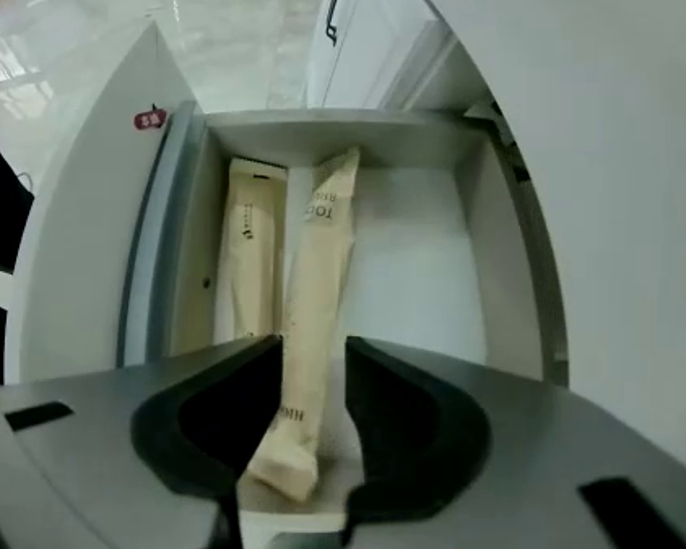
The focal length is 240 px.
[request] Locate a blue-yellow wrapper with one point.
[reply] no blue-yellow wrapper visible
[request] What depth does the camera see the spot at pixel (301, 10) at? A rough figure will do. Don't use digits.
[reply] ninety centimetres
[request] What's the camera depth reading for the spot at pixel (444, 51)? A rough figure will do. Don't use digits.
[reply] eleven centimetres
